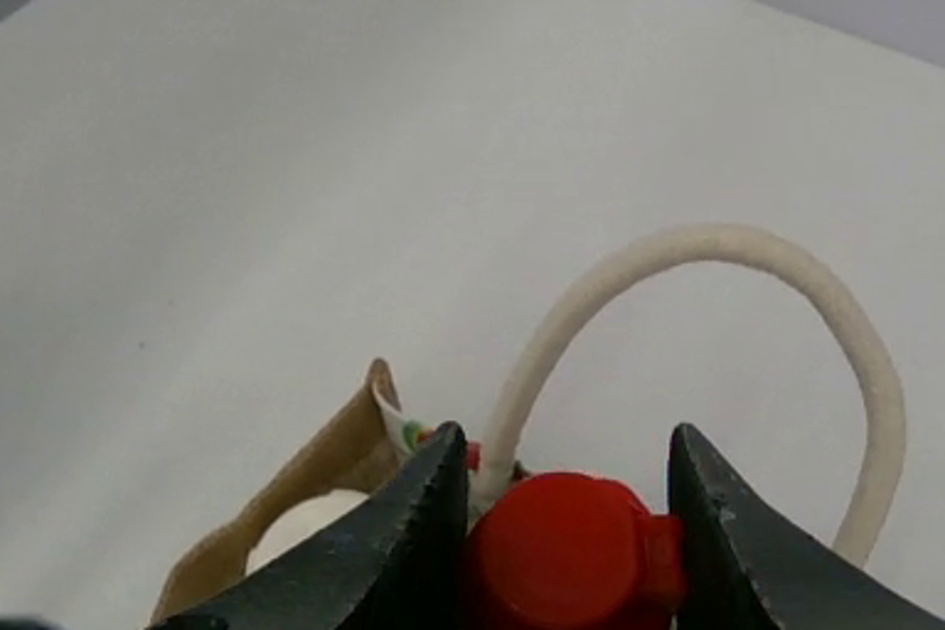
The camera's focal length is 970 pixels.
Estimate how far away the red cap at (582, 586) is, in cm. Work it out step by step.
True span ~ 2.6 cm
Edge pixels: (462, 581), (684, 591)
Span in pixels = sqrt((684 - 462)**2 + (591 - 581)**2) = 222 px
Distance = focal length * true span / span in pixels = 970 * 2.6 / 222 = 11.4 cm
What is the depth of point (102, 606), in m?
0.426
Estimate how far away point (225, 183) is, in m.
0.573
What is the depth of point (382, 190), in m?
0.571
